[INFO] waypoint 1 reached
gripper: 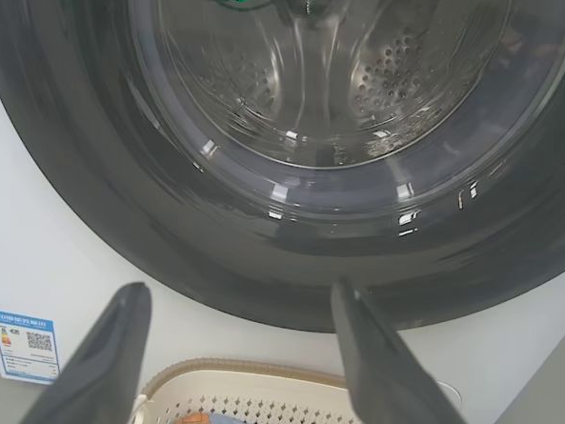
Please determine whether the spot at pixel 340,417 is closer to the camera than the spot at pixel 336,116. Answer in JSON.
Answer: {"answer": false}
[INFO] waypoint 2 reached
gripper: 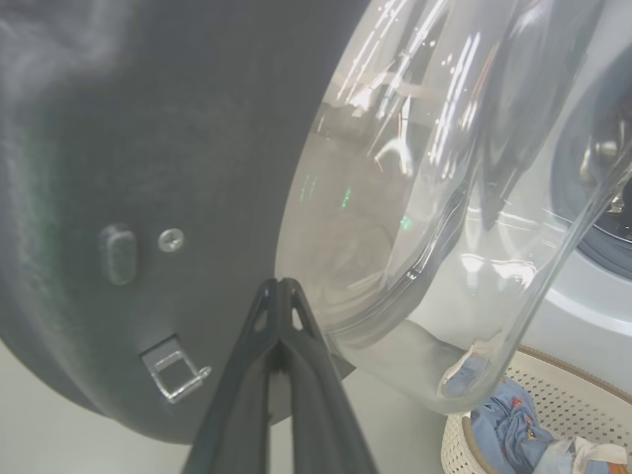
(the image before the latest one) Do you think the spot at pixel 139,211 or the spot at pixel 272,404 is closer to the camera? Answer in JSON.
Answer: {"answer": "spot at pixel 139,211"}
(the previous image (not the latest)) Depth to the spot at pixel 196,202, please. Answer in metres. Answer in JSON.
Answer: {"answer_m": 0.381}
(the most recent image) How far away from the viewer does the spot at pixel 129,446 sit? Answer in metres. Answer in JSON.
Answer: {"answer_m": 0.466}
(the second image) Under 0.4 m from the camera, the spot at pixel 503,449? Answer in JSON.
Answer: {"answer": false}
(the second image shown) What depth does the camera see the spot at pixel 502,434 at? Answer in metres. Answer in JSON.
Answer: {"answer_m": 0.513}
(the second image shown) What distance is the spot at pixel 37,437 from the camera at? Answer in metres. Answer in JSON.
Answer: {"answer_m": 0.450}
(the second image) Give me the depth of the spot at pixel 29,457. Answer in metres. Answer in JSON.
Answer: {"answer_m": 0.426}
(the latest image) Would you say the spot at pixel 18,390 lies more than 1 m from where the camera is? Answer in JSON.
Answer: {"answer": false}
